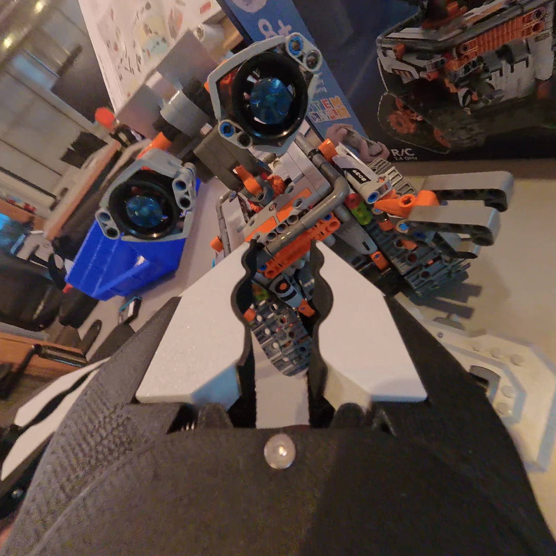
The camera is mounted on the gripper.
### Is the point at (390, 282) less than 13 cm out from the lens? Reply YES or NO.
NO

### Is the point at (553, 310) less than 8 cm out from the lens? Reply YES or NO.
NO

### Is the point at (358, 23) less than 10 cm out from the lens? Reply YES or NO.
NO

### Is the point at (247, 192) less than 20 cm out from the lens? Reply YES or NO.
YES

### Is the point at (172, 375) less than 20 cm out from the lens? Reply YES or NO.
YES

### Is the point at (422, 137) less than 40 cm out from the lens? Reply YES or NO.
YES

